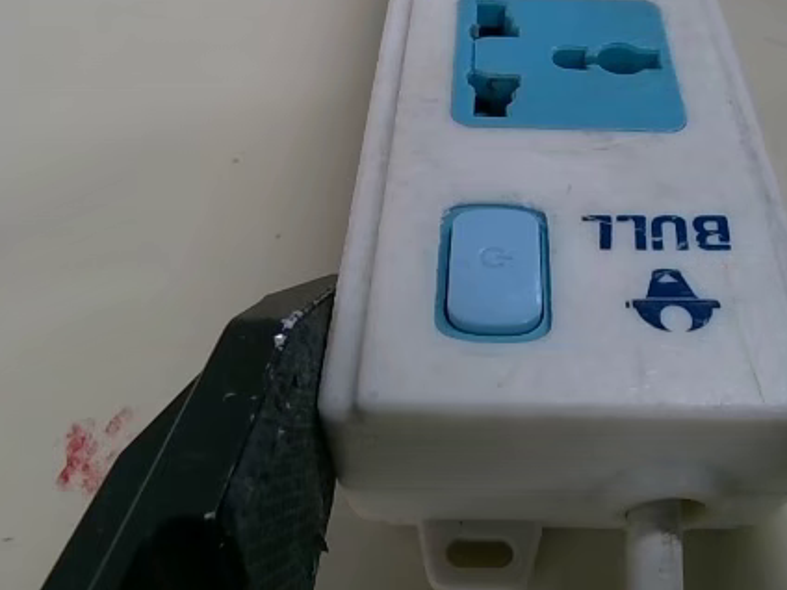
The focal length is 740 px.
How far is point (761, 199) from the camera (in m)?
0.092
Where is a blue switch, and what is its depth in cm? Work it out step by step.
Location: (494, 275)
Endpoints: (442, 273), (544, 273)
Size in the image = 544 - 442 = 102 px
True size ~ 1.2 cm
Depth = focal length * true size / size in the image = 740 * 1.2 / 102 = 8.7 cm
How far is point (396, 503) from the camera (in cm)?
8.6
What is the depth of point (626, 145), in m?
0.098
